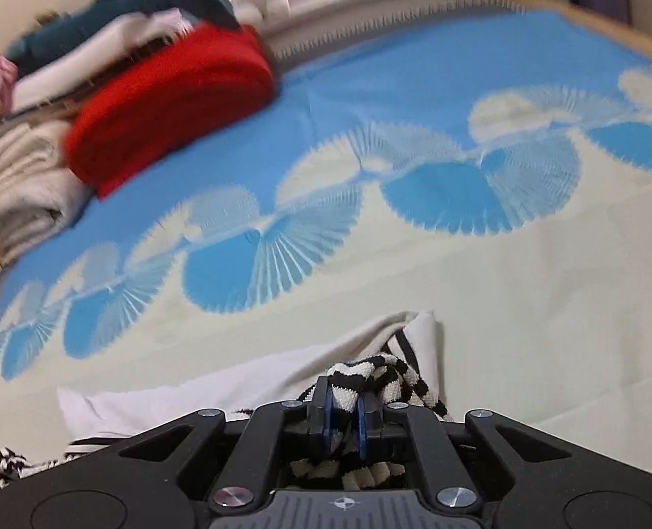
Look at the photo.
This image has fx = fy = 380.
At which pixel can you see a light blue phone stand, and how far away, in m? I can't find the light blue phone stand in this picture.
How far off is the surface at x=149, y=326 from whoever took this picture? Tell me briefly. Roughly 0.487 m.
